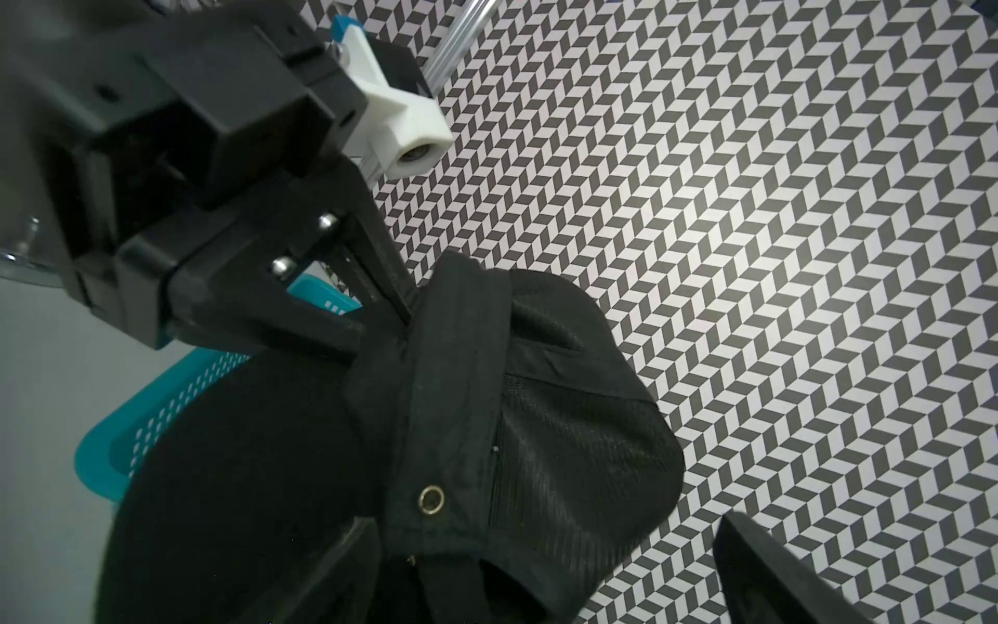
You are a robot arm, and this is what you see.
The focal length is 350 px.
how far is the teal basket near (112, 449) away from the gripper tips
[mm] Answer in JSON. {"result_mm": 342}
